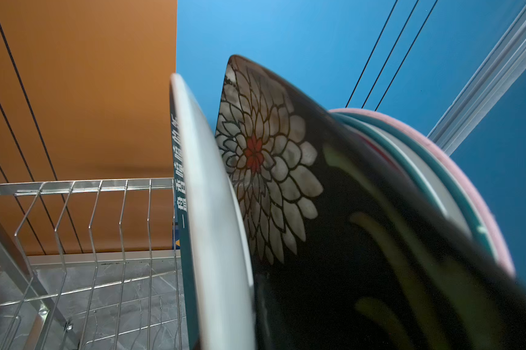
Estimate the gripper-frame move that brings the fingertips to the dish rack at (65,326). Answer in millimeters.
264 millimetres left, then 246 millimetres down, then 115 millimetres forward

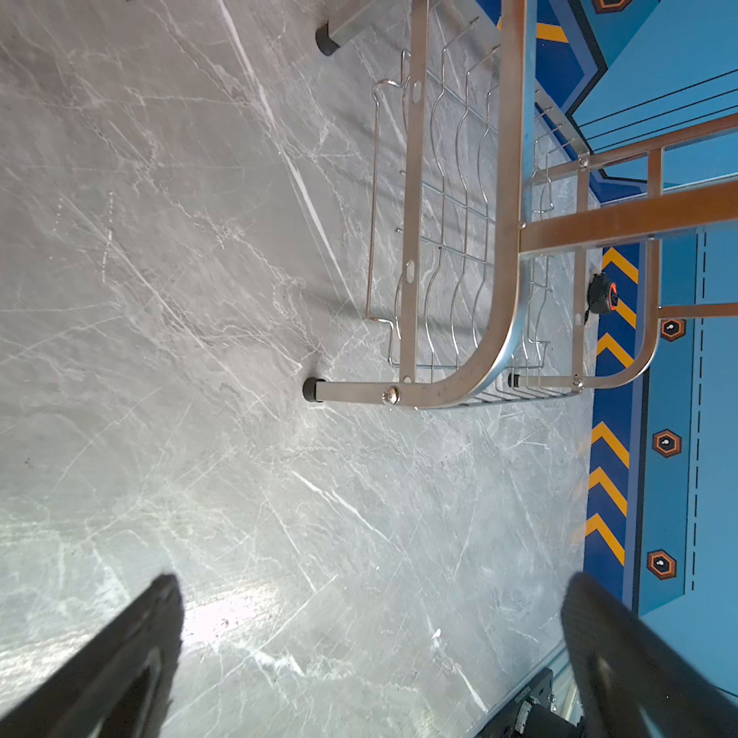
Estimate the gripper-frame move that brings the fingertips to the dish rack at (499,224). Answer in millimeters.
57 millimetres right, then 57 millimetres up, then 127 millimetres forward

